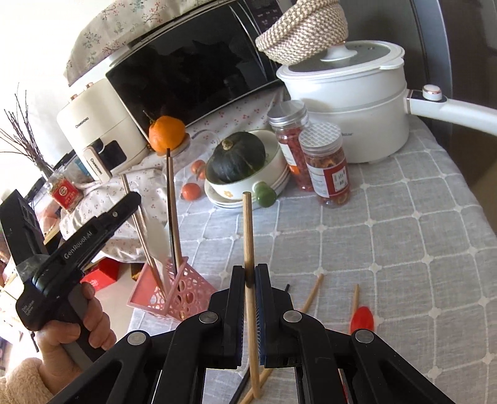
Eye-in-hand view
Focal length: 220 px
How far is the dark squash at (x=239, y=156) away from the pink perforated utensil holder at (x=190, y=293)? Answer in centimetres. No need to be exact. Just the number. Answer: 23
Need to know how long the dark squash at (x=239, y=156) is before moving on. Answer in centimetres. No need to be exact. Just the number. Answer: 12
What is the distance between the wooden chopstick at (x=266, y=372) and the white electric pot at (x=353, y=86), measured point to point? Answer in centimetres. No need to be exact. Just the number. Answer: 39
